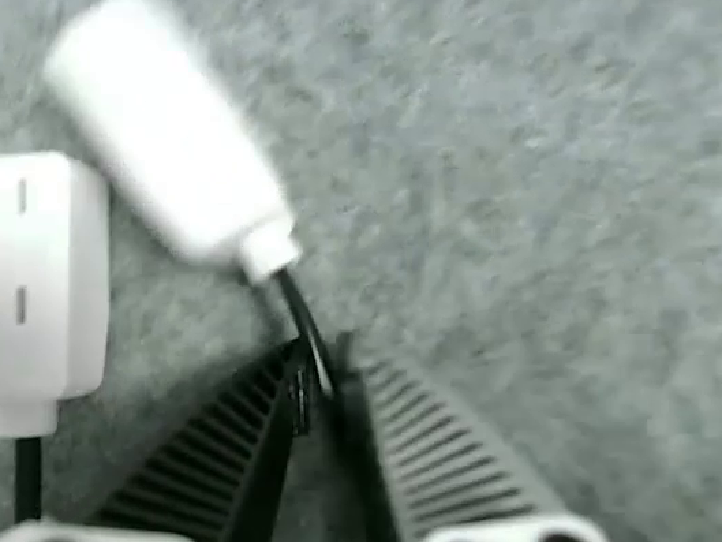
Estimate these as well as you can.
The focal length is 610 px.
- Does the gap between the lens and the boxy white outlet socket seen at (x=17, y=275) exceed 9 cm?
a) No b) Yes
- b
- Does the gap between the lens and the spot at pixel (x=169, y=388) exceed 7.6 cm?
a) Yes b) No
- a
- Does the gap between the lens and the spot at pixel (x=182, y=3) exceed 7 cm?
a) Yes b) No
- a
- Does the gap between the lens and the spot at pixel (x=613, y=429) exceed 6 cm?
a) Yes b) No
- a
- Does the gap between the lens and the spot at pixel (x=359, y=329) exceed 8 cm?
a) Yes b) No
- a
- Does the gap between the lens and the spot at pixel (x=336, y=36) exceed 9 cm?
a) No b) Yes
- b
